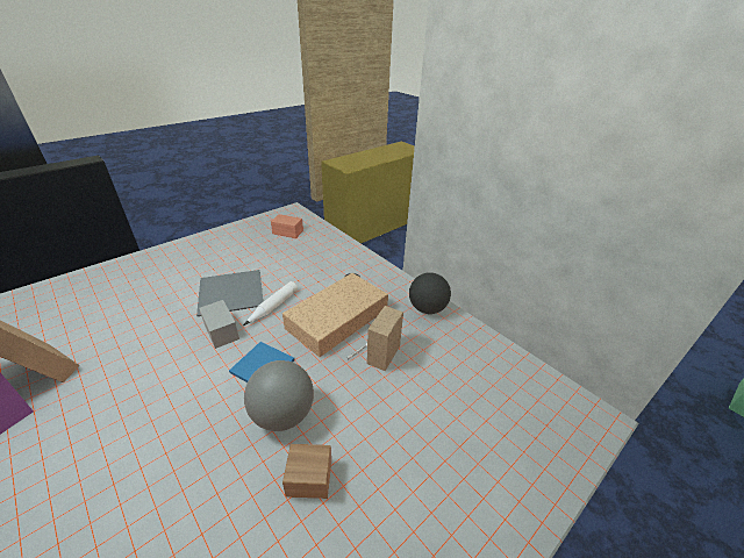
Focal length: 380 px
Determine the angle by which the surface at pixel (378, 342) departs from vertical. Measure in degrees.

Approximately 0 degrees.

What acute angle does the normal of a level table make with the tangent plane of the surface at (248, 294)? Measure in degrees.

Approximately 90 degrees.

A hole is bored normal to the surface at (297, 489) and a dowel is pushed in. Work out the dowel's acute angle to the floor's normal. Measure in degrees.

Approximately 90 degrees.

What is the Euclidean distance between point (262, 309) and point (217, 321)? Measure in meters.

Approximately 0.06 m.

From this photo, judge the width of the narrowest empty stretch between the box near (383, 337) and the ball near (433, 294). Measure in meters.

Approximately 0.06 m.

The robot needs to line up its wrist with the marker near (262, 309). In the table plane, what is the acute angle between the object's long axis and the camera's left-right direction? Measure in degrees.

Approximately 59 degrees.

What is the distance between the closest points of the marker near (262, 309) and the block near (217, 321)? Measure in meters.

Approximately 0.01 m.

